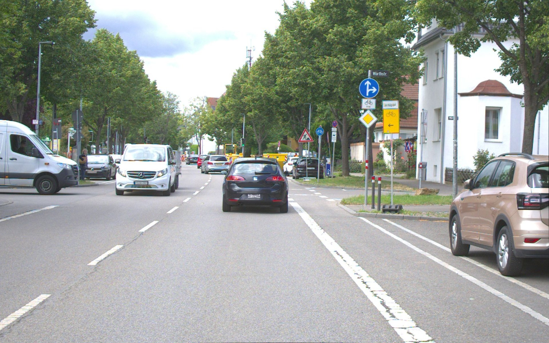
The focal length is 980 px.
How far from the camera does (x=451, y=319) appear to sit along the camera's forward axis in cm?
920

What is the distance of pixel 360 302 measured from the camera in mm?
10154

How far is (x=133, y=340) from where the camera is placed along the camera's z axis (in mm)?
8009

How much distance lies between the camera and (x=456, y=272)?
42.6ft

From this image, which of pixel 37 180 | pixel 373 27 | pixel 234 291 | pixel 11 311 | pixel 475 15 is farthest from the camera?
pixel 373 27

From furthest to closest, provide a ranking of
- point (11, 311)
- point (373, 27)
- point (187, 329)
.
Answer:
point (373, 27) > point (11, 311) > point (187, 329)

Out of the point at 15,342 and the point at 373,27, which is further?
the point at 373,27

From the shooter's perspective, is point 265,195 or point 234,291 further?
point 265,195

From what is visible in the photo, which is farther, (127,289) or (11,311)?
(127,289)

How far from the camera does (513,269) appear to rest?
12317mm

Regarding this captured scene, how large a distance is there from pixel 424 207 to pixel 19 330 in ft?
67.5

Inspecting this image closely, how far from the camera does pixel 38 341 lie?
7.83m

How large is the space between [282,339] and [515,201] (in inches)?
208

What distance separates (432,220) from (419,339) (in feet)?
50.0

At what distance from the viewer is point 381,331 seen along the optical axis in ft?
27.9

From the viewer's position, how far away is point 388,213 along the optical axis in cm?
2440

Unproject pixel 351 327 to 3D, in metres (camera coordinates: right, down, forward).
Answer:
(0.70, 1.41, 8.69)

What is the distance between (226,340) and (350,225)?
13.4 m

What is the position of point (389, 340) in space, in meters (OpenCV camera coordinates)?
(0.97, 1.42, 8.10)

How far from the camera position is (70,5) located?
42.7 meters

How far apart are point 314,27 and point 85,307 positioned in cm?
3957

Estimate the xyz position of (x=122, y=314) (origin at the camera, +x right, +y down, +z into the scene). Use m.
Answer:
(-1.40, 1.36, 9.15)

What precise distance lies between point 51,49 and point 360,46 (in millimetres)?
15235
